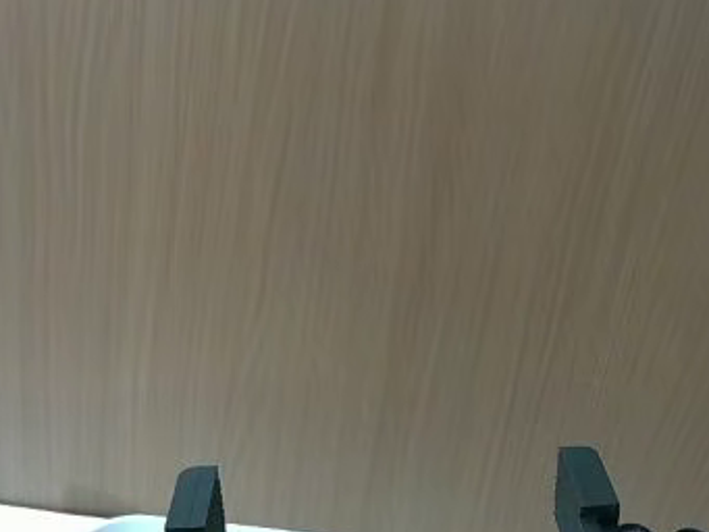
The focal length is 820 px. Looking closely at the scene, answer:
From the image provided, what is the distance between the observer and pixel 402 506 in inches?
21.79

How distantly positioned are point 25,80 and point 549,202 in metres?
0.293

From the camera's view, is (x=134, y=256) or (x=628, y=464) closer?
(x=134, y=256)

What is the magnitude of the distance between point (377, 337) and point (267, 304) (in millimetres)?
69

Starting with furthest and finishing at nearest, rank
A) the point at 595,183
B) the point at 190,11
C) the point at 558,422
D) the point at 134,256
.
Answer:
the point at 558,422 > the point at 134,256 > the point at 595,183 > the point at 190,11

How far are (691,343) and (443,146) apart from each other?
0.639 ft

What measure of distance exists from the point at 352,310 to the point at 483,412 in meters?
0.108

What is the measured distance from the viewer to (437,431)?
525 mm

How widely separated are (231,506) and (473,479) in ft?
0.532

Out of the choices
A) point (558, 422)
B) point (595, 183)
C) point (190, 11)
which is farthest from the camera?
point (558, 422)

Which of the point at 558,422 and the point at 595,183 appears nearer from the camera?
the point at 595,183

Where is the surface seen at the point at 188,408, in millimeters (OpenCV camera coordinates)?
(-105, 90, 526)

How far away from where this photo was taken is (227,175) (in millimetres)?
456

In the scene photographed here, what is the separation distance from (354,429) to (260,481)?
7.6cm

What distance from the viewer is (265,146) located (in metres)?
0.448

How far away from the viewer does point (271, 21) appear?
418 mm

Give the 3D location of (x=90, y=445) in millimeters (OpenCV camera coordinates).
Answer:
(-172, 117, 541)

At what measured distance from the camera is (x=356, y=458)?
0.537 m

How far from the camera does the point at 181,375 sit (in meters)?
0.515

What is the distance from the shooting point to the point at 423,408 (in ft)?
1.699

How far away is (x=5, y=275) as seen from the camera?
48.9 cm

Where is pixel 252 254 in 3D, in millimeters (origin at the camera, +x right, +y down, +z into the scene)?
(-59, -7, 477)
